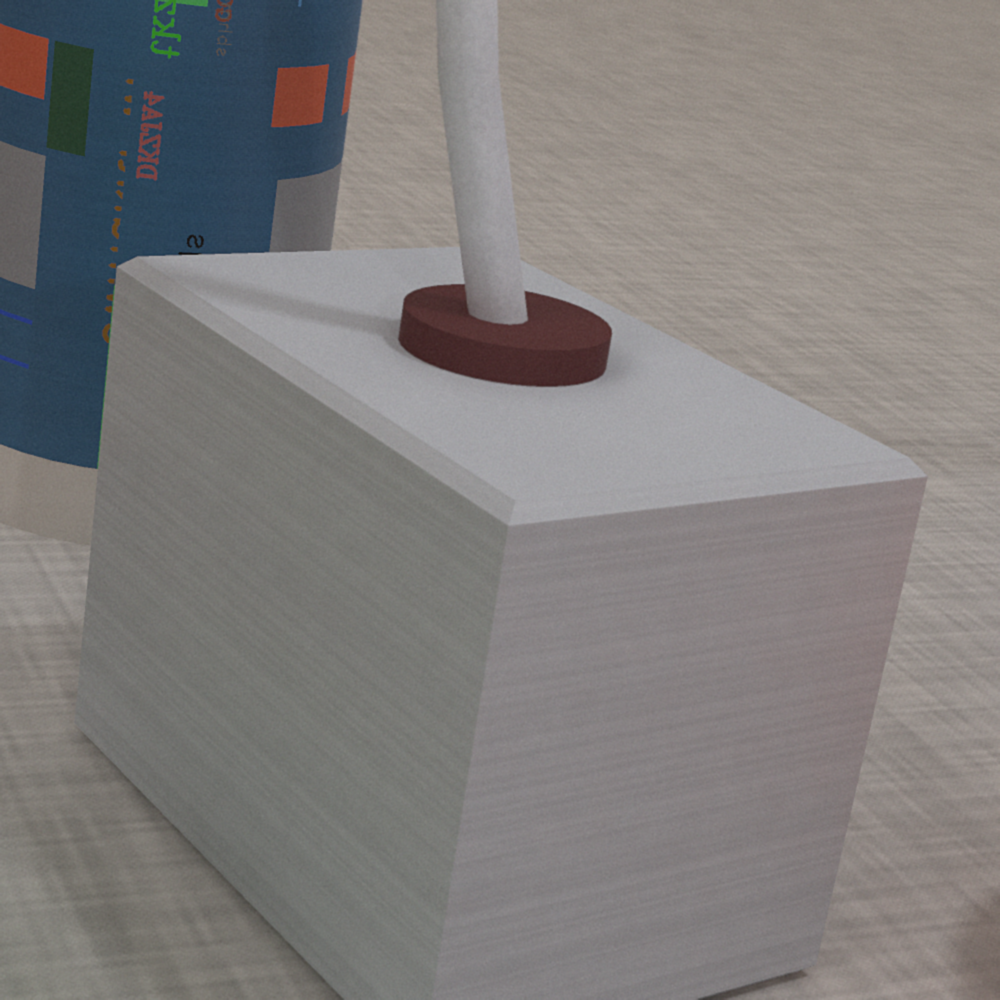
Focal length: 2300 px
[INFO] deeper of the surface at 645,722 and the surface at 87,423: The surface at 87,423.
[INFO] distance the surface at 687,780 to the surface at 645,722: 0.5 in.
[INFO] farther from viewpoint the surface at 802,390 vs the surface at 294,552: The surface at 802,390.
